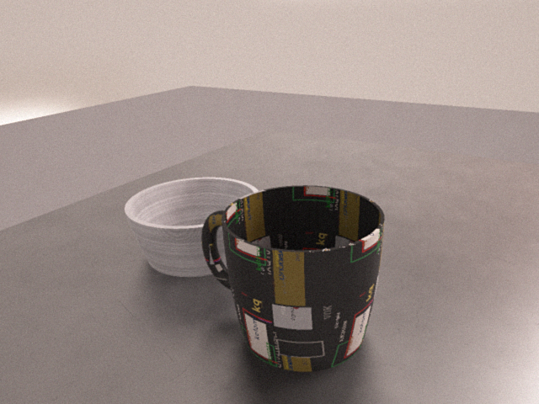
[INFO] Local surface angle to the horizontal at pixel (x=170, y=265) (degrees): 73
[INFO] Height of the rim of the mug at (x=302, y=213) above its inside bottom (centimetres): 7
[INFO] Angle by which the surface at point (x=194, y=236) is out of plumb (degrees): 10
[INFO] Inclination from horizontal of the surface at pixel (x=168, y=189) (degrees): 81
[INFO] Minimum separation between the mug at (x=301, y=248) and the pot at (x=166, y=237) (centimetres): 2
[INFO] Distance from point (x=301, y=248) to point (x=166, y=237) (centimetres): 10
